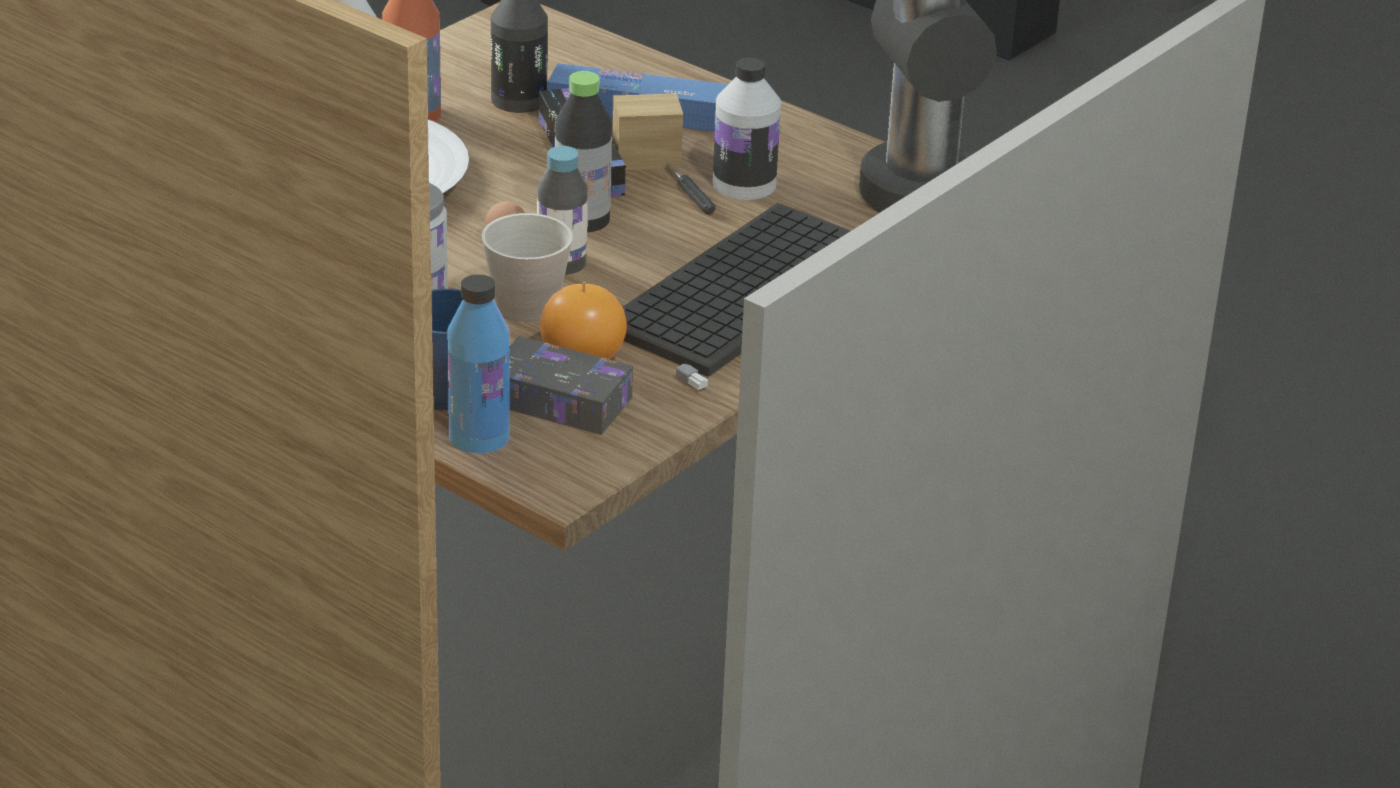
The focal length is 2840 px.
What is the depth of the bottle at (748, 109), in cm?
302.1
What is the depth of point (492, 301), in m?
2.51
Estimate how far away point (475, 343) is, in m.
2.51
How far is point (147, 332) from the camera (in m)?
2.42
